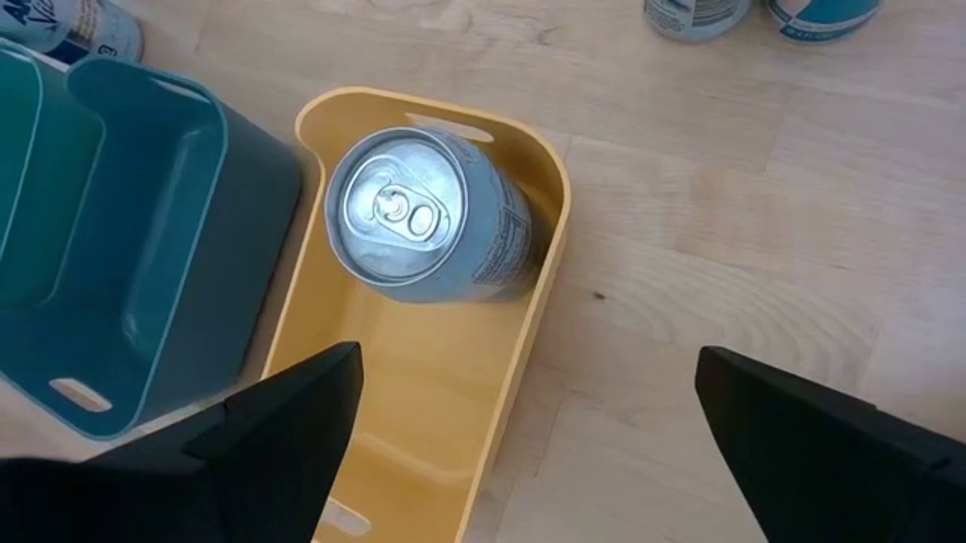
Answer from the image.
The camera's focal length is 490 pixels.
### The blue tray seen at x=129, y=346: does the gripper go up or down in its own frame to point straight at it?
Down.

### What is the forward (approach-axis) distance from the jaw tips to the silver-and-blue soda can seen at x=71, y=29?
About 28.4 centimetres.

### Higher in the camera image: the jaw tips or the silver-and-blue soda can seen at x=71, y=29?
The silver-and-blue soda can seen at x=71, y=29.

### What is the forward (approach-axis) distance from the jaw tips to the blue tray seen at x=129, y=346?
About 21.7 centimetres.

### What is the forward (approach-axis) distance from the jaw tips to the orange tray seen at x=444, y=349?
About 15.8 centimetres.

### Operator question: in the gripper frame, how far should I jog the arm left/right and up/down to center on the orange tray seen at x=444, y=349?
Left: 3.4 centimetres / down: 8.6 centimetres.

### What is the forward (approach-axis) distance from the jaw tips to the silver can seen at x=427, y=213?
About 6.3 centimetres.

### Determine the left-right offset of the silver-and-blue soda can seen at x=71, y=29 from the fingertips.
Left: 30.1 centimetres.

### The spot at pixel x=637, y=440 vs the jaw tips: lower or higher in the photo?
Lower.

